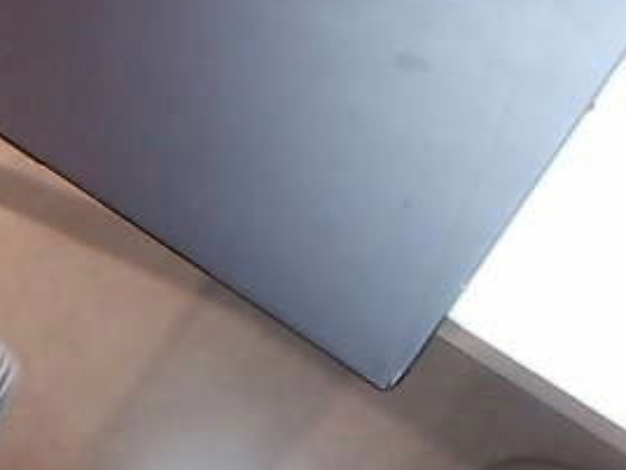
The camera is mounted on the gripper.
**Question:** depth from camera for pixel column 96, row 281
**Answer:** Looks like 111.2 cm.

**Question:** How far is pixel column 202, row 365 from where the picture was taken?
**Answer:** Roughly 108.0 cm.

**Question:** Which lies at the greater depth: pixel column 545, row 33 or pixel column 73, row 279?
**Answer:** Pixel column 73, row 279 is the farther one.

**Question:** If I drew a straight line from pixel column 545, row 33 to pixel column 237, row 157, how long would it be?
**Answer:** 9.9 cm

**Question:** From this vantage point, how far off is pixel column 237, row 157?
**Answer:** That's 32.7 cm.

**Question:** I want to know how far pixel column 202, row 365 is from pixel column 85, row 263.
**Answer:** About 17.2 cm.

